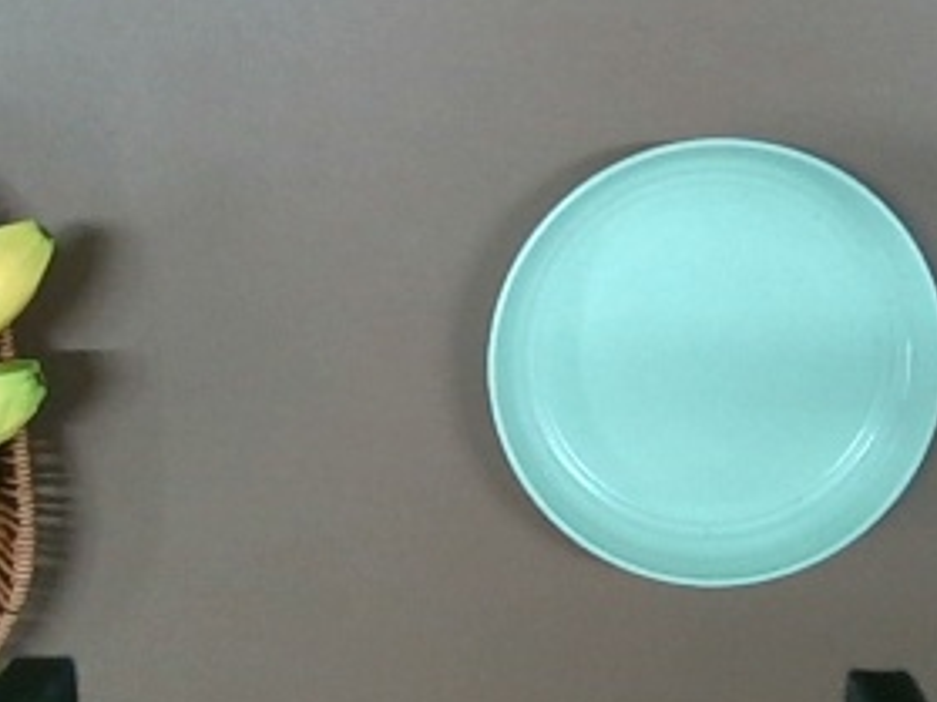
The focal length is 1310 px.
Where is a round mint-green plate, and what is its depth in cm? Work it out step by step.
Pixel: (717, 330)
Edge pixels: (717, 139), (717, 582)
Span in the image = 582 − 139 = 443 px
True span ≈ 19.8 cm
Depth = focal length × true span ÷ span in the image = 1310 × 19.8 ÷ 443 = 58.6 cm
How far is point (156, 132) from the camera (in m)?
0.57
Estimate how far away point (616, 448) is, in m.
0.59
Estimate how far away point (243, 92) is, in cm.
57.0
